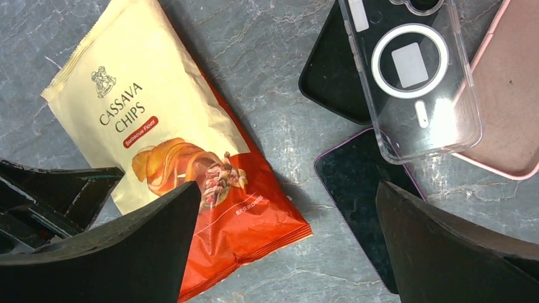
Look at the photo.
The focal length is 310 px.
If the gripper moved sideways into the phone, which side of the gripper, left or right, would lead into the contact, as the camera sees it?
right

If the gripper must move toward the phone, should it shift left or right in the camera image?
right

